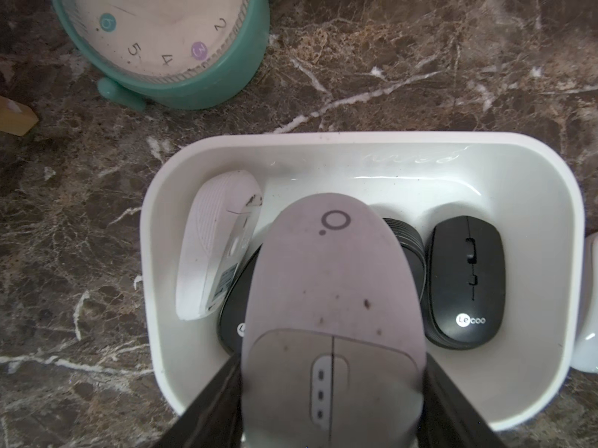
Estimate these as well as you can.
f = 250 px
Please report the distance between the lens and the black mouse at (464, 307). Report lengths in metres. 0.180 metres.
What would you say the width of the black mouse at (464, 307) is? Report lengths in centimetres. 5.6 centimetres.
